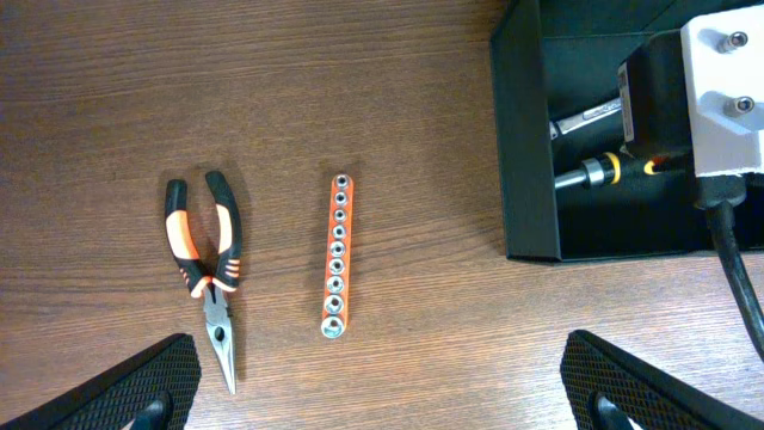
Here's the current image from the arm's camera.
<question>Is the socket rail beyond where the jaws end up after a 30 cm advance along their pointing direction?</question>
<answer>No</answer>
<question>Sideways adjustment for the socket rail? Measure in cm.</question>
<answer>3 left</answer>
